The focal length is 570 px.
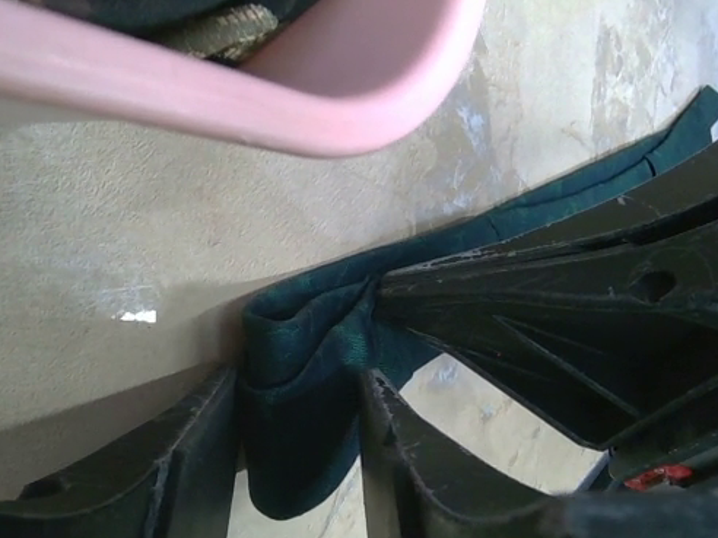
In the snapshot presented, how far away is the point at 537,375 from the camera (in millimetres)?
172

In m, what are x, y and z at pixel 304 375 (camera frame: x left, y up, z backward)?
(0.014, -0.028, -0.147)

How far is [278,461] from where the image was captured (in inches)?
5.72

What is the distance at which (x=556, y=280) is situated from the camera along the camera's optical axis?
5.73 inches

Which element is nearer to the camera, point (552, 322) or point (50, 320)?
point (50, 320)

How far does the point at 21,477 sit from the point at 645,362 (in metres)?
0.15

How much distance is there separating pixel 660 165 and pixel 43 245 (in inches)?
16.80

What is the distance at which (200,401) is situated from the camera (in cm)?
11.0

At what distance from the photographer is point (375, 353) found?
0.18m

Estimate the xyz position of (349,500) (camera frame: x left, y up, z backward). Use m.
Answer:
(0.003, -0.081, -0.196)

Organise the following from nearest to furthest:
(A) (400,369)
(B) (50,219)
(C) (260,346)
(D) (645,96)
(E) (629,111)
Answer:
1. (B) (50,219)
2. (C) (260,346)
3. (A) (400,369)
4. (E) (629,111)
5. (D) (645,96)

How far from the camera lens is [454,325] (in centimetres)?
17.0

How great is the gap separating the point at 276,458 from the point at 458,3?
0.12m

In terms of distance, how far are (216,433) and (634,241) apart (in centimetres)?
10.9

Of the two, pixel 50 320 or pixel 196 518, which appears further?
pixel 50 320

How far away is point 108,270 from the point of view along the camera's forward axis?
0.400ft

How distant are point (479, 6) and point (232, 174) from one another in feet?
0.30

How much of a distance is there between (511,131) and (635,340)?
13.8 cm

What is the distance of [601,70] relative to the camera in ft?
1.13

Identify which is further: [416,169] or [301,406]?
[416,169]

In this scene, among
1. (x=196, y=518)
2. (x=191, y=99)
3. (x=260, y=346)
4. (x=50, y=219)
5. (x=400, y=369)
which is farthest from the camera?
(x=400, y=369)

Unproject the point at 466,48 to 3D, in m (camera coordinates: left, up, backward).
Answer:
(-0.012, 0.025, -0.066)

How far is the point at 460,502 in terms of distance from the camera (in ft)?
0.22
